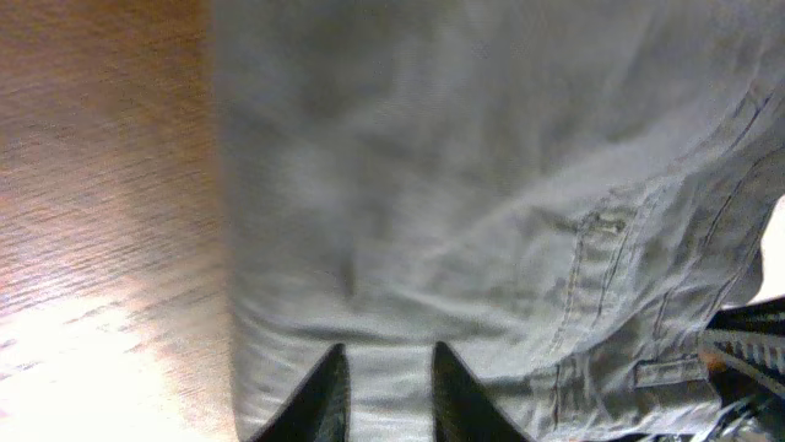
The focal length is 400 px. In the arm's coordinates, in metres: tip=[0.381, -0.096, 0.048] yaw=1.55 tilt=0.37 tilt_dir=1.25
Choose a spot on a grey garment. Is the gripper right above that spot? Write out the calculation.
Grey garment: pixel (505, 157)
Spot straight below the gripper: (338, 240)
Offset right in the image ≈ 0.066 m
Offset up in the image ≈ 0.021 m
Image right, in the arm's axes = (cos(yaw), sin(yaw)) = (cos(1.55), sin(1.55)) = (0.021, 1.000)
Image up, in the arm's axes = (-sin(yaw), cos(yaw)) = (-1.000, 0.021)
Move = offset right × image right + offset up × image up = 0.066 × (0.021, 1.000) + 0.021 × (-1.000, 0.021) = (-0.020, 0.066) m
Target = tip + move = (0.381, -0.096) + (-0.020, 0.066) = (0.361, -0.030) m
Length of the move = √((-0.020)² + 0.066²) = 0.069 m
Lined up (within 0.02 m)? 0.069 ≥ 0.02, so no
